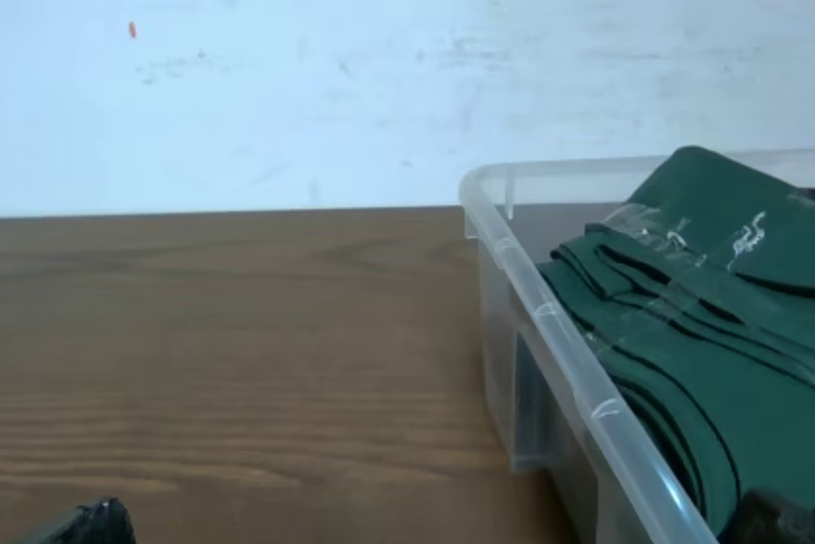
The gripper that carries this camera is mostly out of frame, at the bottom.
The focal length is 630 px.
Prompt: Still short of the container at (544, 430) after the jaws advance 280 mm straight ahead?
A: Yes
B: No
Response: B

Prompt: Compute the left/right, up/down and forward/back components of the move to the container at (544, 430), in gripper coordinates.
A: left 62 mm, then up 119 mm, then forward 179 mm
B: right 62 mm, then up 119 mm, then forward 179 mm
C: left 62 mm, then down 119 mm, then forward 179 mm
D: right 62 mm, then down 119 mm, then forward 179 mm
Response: D

